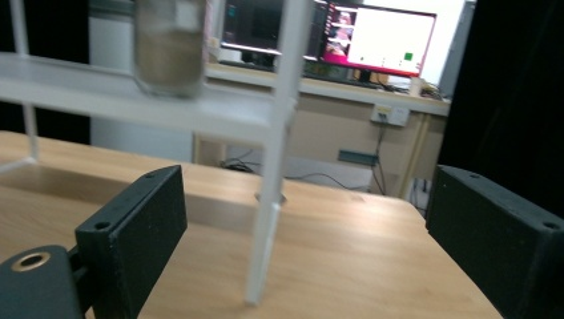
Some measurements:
- the surface at x=64, y=206 vs the surface at x=293, y=136 farther: The surface at x=293, y=136
- can see the lit monitor: True
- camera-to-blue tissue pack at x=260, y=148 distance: Not found
